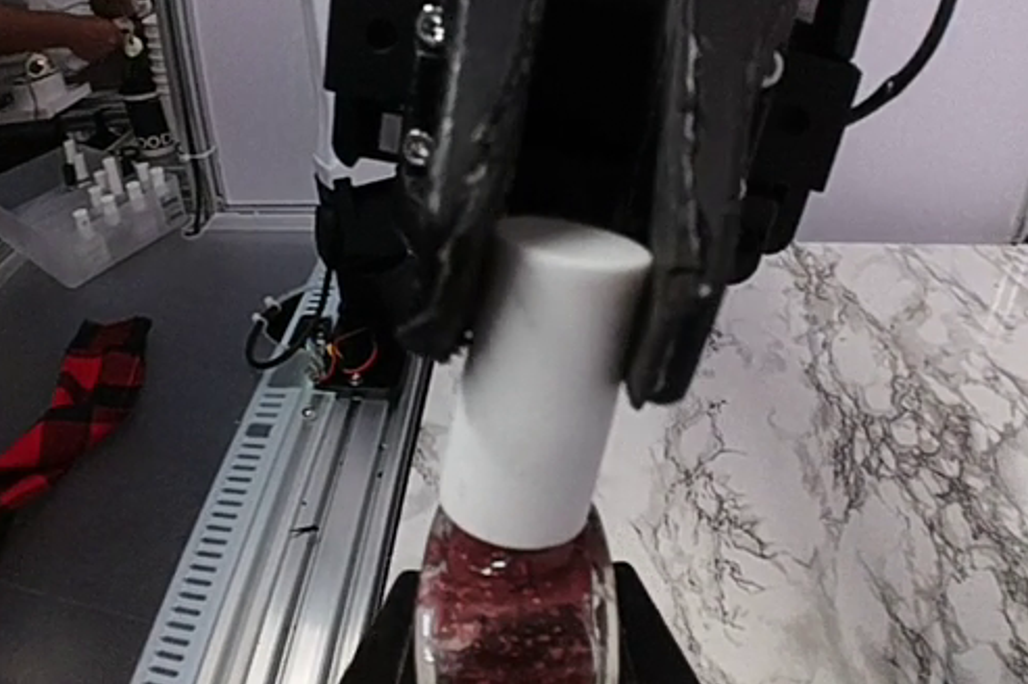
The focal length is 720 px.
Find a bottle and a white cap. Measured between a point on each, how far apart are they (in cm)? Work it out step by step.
Bottle: at (516, 653), depth: about 6.1 cm
White cap: at (530, 430), depth: about 6.3 cm
Difference in the image plane: about 2.3 cm
Depth difference = 6.3 - 6.1 = 0.2 cm
Total distance = sqrt(difference in the image plane^2 + depth difference^2) = sqrt(2.3^2 + 0.2^2) = 2.3 cm
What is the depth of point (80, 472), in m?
0.45
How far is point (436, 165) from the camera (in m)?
0.06
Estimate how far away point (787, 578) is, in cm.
37.6
